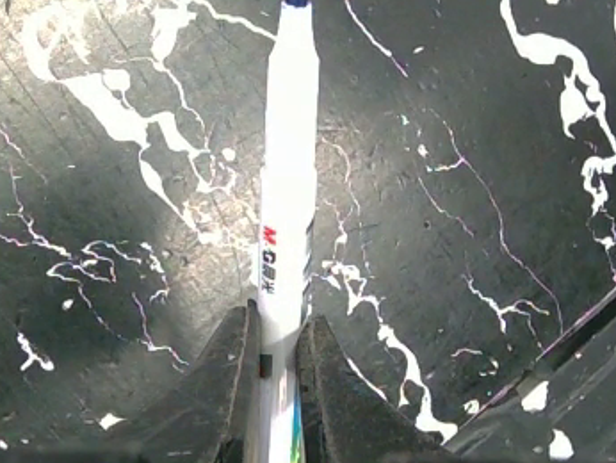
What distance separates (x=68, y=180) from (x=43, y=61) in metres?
0.037

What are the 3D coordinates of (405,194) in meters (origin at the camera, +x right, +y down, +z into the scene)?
(0.036, -0.013, 0.260)

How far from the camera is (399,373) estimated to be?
269 mm

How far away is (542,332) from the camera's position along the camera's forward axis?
29.0 cm

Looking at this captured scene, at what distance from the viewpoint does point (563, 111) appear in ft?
0.915

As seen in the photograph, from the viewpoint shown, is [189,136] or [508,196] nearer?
[189,136]

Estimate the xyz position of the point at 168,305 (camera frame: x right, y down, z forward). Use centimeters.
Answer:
(-4.7, 2.5, 23.5)

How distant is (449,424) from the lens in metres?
0.281

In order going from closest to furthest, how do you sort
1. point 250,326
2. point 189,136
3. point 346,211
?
point 250,326
point 189,136
point 346,211

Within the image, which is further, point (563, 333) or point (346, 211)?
point (563, 333)

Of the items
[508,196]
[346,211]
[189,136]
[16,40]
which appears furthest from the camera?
[508,196]

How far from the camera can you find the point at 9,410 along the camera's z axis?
0.727 ft

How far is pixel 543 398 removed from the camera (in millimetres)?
297

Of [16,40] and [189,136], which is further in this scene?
[189,136]

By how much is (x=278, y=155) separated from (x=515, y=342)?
0.199 m

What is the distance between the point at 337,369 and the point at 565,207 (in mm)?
205

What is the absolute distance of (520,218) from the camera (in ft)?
0.915

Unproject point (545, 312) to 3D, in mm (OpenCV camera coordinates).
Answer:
(98, 33, 290)

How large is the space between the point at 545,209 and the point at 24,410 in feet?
0.682

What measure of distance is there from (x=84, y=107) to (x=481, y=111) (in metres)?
0.144

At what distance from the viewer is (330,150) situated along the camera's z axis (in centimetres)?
24.7

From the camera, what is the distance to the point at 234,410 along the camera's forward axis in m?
0.091

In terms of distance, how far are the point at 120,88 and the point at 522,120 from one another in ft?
0.499
